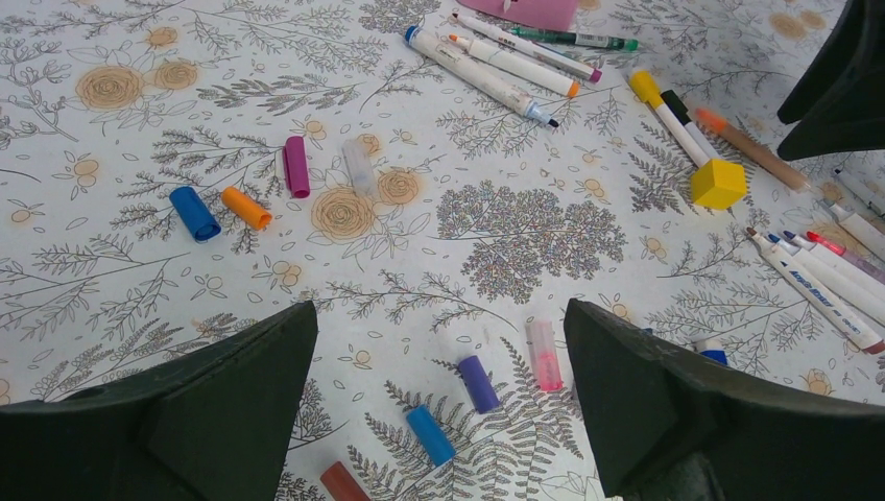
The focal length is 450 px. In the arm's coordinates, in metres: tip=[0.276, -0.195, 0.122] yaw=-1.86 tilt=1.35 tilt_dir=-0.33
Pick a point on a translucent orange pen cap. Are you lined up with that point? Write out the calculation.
Translucent orange pen cap: at (711, 120)
Going straight down, the gripper lands at: (406, 381)
Gap right in the picture ≈ 0.243 m
Gap up in the picture ≈ 0.215 m
Picture right, in the arm's axes = (cos(yaw), sin(yaw)) = (cos(-1.86), sin(-1.86)) = (-0.285, -0.958)
Picture up, in the arm's axes = (-sin(yaw), cos(yaw)) = (0.958, -0.285)
Move = gap right * picture right + gap up * picture up = 0.243 * (-0.285, -0.958) + 0.215 * (0.958, -0.285) = (0.137, -0.294) m
Goal = tip + move = (0.276, -0.195) + (0.137, -0.294) = (0.413, -0.489) m
Distance to move = sqrt(0.137^2 + (-0.294)^2) = 0.324 m
Lined up (within 0.02 m)? 0.324 >= 0.02, so no
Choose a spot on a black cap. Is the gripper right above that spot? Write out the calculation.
Black cap: at (674, 103)
Going straight down, the gripper lands at: (406, 381)
Gap right in the picture ≈ 0.209 m
Gap up in the picture ≈ 0.224 m
Picture right, in the arm's axes = (cos(yaw), sin(yaw)) = (cos(-1.86), sin(-1.86)) = (-0.285, -0.958)
Picture up, in the arm's axes = (-sin(yaw), cos(yaw)) = (0.958, -0.285)
Move = gap right * picture right + gap up * picture up = 0.209 * (-0.285, -0.958) + 0.224 * (0.958, -0.285) = (0.155, -0.264) m
Goal = tip + move = (0.276, -0.195) + (0.155, -0.264) = (0.431, -0.459) m
Distance to move = sqrt(0.155^2 + (-0.264)^2) = 0.306 m
Lined up (within 0.02 m)? 0.306 >= 0.02, so no
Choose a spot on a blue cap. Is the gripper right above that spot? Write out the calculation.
Blue cap: at (200, 223)
Going straight down, the gripper lands at: (406, 381)
Gap right in the picture ≈ -0.122 m
Gap up in the picture ≈ 0.081 m
Picture right, in the arm's axes = (cos(yaw), sin(yaw)) = (cos(-1.86), sin(-1.86)) = (-0.285, -0.958)
Picture up, in the arm's axes = (-sin(yaw), cos(yaw)) = (0.958, -0.285)
Move = gap right * picture right + gap up * picture up = -0.122 * (-0.285, -0.958) + 0.081 * (0.958, -0.285) = (0.112, 0.094) m
Goal = tip + move = (0.276, -0.195) + (0.112, 0.094) = (0.388, -0.101) m
Distance to move = sqrt(0.112^2 + 0.094^2) = 0.146 m
Lined up (within 0.02 m)? 0.146 >= 0.02, so no
